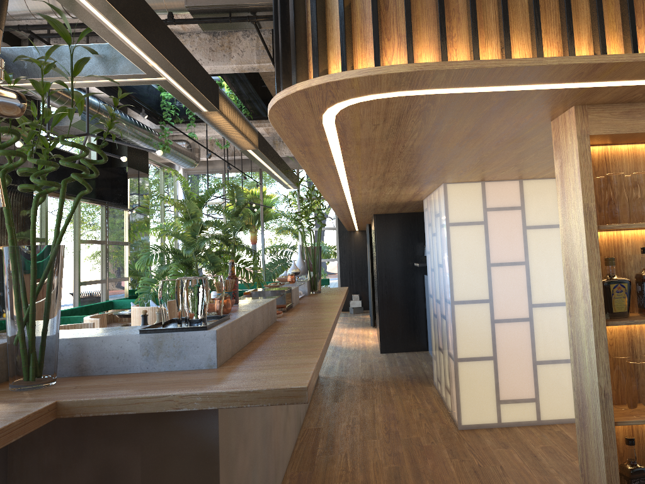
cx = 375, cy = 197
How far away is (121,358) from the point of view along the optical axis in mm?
2238

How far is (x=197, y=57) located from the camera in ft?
23.9

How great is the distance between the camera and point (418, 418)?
493cm

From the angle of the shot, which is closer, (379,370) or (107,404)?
(107,404)

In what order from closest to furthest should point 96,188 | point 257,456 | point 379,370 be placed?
point 257,456 < point 379,370 < point 96,188

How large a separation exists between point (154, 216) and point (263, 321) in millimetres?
10495

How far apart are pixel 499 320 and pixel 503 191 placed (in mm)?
1075

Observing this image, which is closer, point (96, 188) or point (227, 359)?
point (227, 359)

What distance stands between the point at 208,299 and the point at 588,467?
1717 millimetres

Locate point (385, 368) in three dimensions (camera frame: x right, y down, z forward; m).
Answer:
(0.12, 2.16, 7.05)

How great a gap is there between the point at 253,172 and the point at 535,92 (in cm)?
1322

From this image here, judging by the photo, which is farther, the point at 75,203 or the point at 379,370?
the point at 379,370

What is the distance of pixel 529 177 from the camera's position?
4.65m

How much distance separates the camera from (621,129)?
2.26 meters

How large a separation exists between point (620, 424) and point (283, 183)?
15.9 feet

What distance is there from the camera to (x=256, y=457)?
2.90m

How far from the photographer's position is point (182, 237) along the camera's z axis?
10.7 metres

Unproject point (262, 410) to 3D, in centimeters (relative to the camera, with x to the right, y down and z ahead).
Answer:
(-63, 120, 315)

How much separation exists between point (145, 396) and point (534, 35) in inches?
67.8

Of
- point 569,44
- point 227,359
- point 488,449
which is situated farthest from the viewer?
point 488,449

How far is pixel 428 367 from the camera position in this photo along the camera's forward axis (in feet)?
23.1

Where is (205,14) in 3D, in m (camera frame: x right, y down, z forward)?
(-1.30, -1.39, 4.26)

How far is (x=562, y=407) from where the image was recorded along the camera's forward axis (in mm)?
4590
